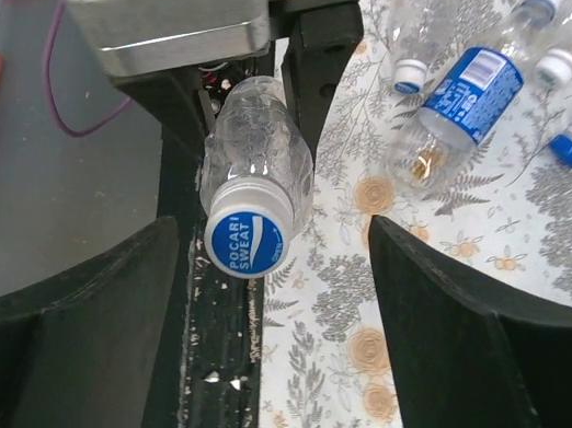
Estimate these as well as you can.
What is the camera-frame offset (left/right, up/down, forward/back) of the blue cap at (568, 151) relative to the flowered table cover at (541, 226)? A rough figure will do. right by 1 centimeter, up by 6 centimeters and back by 2 centimeters
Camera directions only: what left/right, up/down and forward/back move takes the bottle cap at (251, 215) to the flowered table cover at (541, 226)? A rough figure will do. right by 24 centimeters, down by 3 centimeters and forward by 23 centimeters
